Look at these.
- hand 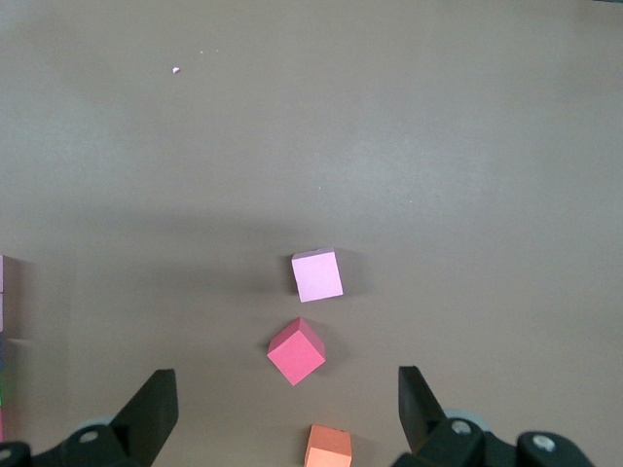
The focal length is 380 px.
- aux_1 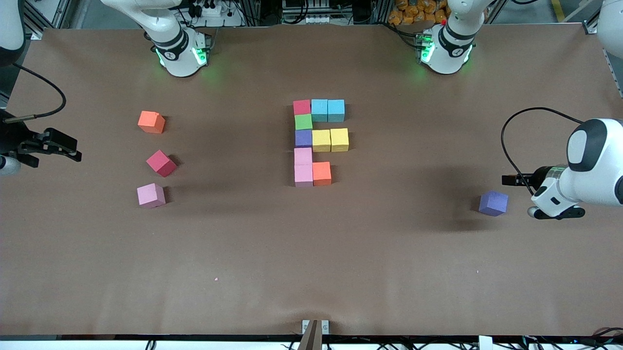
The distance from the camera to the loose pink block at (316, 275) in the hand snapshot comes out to 20 inches.
